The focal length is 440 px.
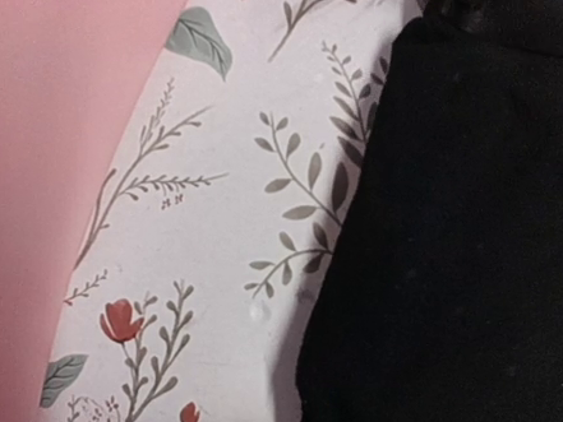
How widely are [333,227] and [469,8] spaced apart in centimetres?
8.4

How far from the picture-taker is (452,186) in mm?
108

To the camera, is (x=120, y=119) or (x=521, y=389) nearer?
(x=521, y=389)

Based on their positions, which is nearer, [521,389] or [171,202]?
[521,389]

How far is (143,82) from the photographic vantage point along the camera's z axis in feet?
0.406

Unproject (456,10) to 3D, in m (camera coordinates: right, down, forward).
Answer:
(0.054, -0.065, 0.121)

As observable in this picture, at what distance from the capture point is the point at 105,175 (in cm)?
11.9

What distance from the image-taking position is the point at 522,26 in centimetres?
12.0

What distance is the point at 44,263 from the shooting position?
0.305ft

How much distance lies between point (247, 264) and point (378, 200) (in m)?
0.037

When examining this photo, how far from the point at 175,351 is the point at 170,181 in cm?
4.6

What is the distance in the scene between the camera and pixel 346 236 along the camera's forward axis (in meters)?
0.109

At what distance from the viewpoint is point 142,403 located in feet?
0.330

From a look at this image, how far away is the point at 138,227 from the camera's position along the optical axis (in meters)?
0.115

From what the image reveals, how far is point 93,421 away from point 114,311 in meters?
0.031

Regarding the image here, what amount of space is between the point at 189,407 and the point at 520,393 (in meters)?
0.084

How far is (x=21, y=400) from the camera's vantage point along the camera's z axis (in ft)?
0.281

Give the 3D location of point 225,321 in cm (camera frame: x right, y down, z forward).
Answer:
(-1.4, 2.8, 10.6)

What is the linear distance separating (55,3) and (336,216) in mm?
83

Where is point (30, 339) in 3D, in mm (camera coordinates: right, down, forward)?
(-60, 29, 89)
